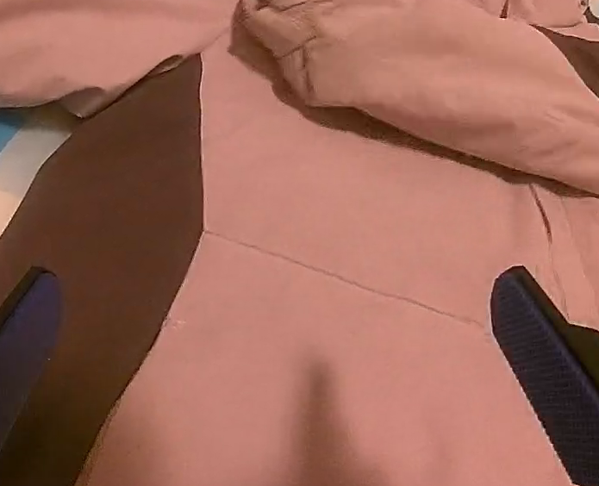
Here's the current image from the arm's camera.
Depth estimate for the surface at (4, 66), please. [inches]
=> Approx. 9 in.
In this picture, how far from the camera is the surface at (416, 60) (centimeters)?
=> Approx. 26 cm.
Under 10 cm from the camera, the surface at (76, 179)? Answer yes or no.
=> No.
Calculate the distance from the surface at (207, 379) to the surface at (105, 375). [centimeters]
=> Approx. 3 cm.
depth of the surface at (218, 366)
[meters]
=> Approx. 0.18 m.
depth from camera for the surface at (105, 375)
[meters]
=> Approx. 0.17 m.
